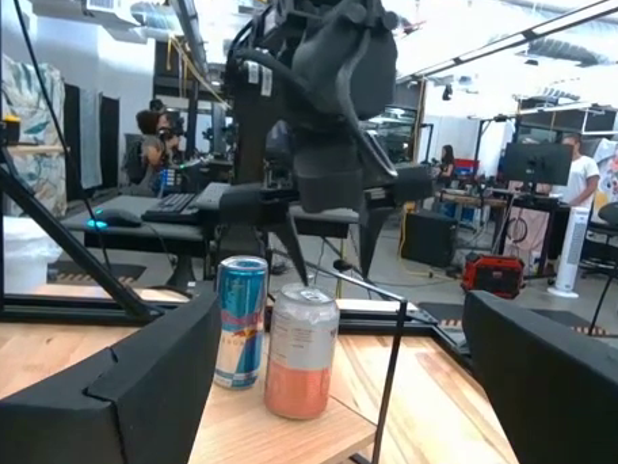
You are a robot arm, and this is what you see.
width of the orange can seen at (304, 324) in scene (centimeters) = 6.0
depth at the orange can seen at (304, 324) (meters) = 0.397
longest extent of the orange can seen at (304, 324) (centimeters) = 12.7
